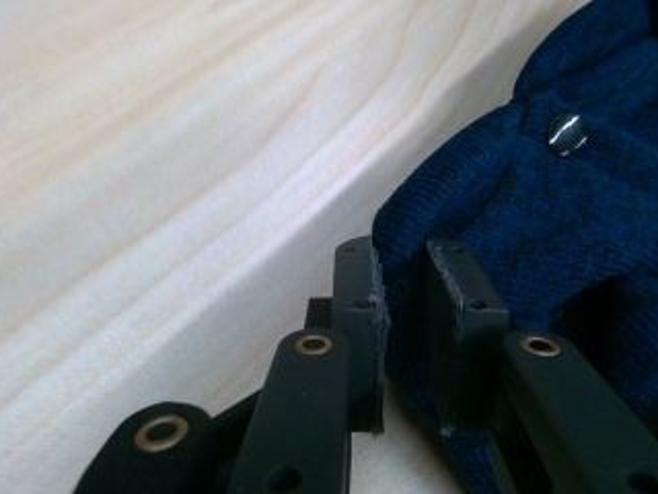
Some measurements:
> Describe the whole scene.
A dark gripper reaches in from the bottom of the view, with its two jaws on either side of the edge of a dark blue knit fabric. The fabric has a shiny round metal snap on it and lies bunched up on the right. The surface beneath is pale with a light wood grain.
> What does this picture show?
A black gripper with its jaws around the edge of a dark blue knit cloth on a pale wood-grain surface.
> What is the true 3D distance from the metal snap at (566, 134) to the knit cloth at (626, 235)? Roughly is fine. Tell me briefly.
3 centimeters or so.
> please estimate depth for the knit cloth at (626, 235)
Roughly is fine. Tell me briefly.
9 centimeters, roughly.
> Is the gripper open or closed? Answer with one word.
Open
